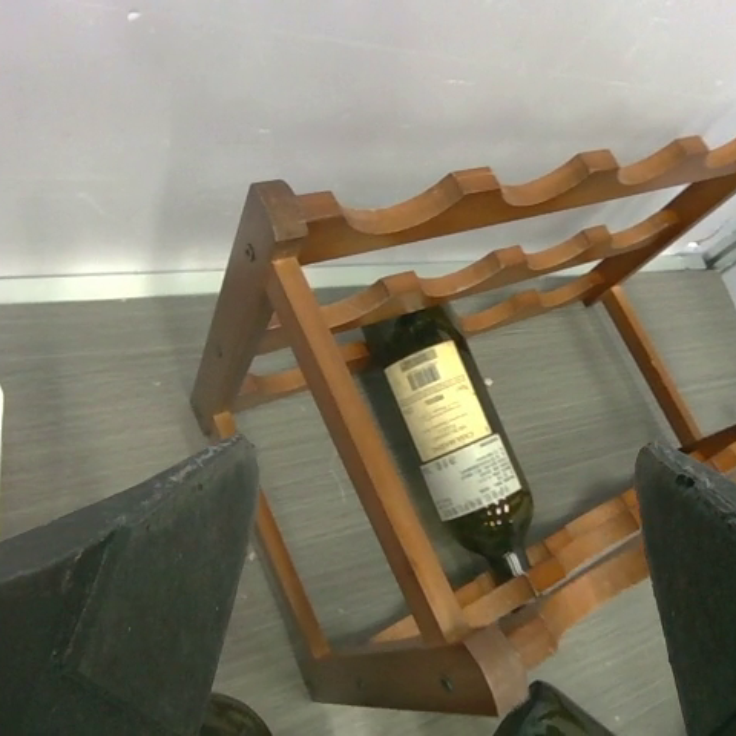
Operator: Sorting the bottle at [416, 344] and the scalloped rail at [466, 203] by pixel row counted from the top, largest first, which ends up first in the list: the bottle at [416, 344] or the scalloped rail at [466, 203]?
[a] the bottle [b] the scalloped rail
Robot: a
Operator: In a re-render with exponential distance fog, which would show stronger contrast, the bottle at [416, 344] or the scalloped rail at [466, 203]?
[a] the bottle [b] the scalloped rail
Robot: b
Operator: If the photo is cropped starting at the lower edge, would the bottle at [416, 344] be removed before the scalloped rail at [466, 203]?
[a] no [b] yes
Robot: b
